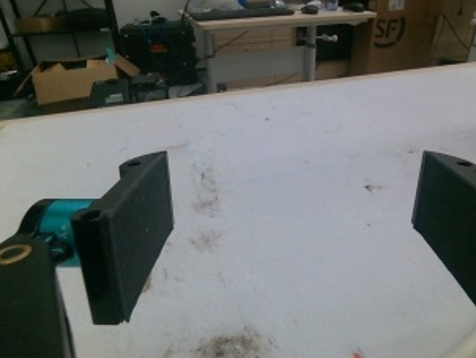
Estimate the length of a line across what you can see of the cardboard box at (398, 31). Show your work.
True size ~ 61.2 cm
Edges: (355, 33), (436, 31)
Apparent size = sqrt((436 - 355)**2 + (33 - 31)**2) = 81 px
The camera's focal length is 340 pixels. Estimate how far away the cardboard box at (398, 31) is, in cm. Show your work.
Distance = focal length * true size / apparent size = 340 * 61.2 / 81 = 256.9 cm
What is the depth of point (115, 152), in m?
0.316
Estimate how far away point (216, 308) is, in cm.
16.9
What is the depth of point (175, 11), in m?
2.863
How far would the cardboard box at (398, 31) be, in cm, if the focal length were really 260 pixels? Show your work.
Distance = focal length * true size / apparent size = 260 * 61.2 / 81 = 196.4 cm
